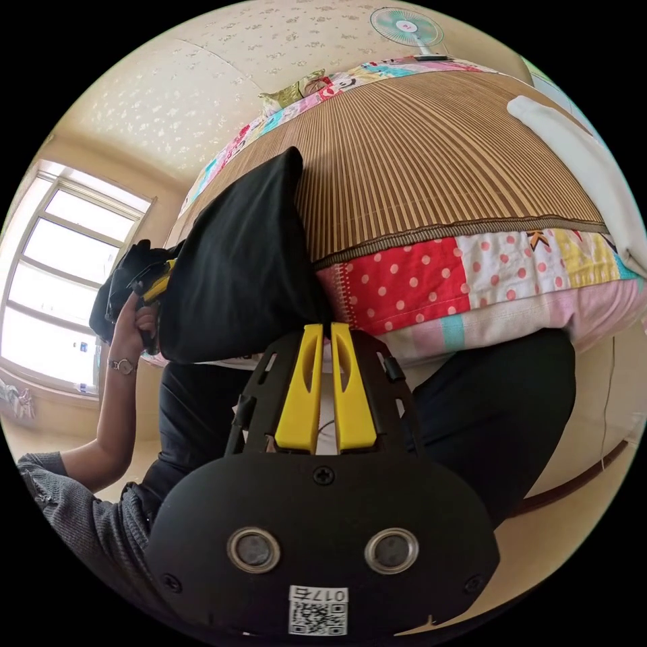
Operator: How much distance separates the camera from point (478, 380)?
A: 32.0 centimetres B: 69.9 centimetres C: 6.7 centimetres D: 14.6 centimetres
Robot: D
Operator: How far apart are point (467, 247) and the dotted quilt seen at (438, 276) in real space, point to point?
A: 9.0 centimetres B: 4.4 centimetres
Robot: B
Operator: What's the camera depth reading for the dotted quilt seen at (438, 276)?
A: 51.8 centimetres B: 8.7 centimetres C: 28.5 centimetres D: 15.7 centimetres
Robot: D
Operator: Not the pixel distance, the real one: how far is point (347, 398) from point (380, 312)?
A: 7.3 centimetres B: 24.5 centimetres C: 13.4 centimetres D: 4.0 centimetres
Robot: C
